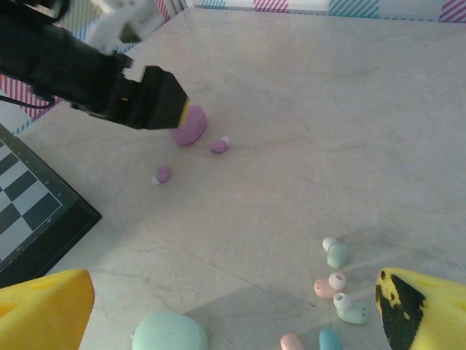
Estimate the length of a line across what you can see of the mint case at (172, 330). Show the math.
Physical span ≈ 5.7 cm
Edge pixels: (135, 330), (204, 330)
Span in the image = 204 - 135 = 69 px
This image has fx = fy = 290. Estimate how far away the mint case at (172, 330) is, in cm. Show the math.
Distance from the camera = focal length · physical span / span in the image = 290 · 5.7 / 69 = 24.0 cm
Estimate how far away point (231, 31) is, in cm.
57.0
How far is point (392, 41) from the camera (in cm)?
40.3
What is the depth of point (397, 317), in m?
0.082
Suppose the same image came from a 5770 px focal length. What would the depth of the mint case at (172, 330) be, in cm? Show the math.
Distance from the camera = focal length · physical span / span in the image = 5770 · 5.7 / 69 = 476.7 cm
